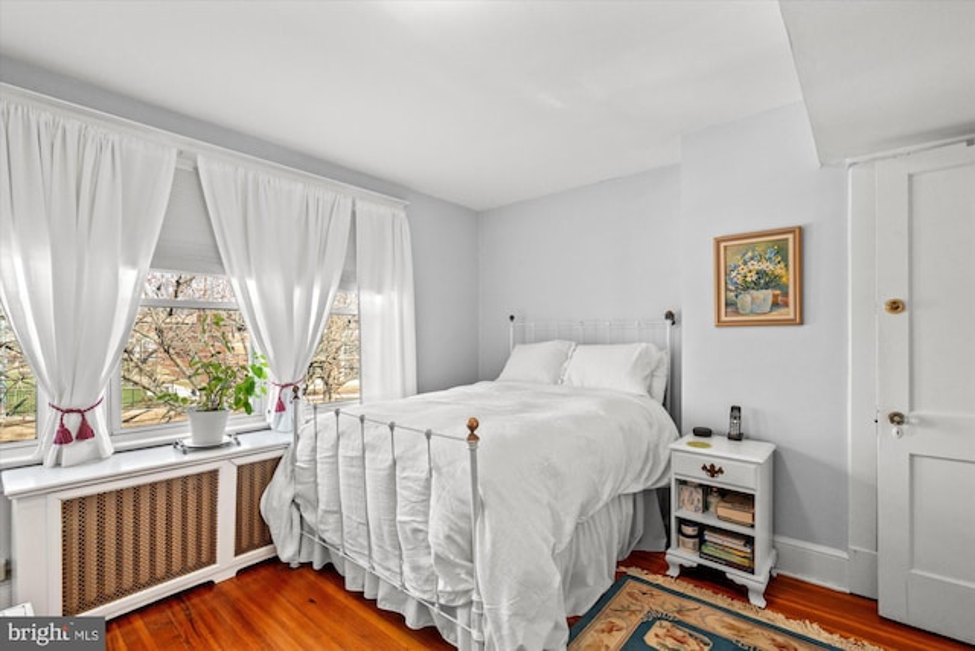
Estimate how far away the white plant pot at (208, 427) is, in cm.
248.4
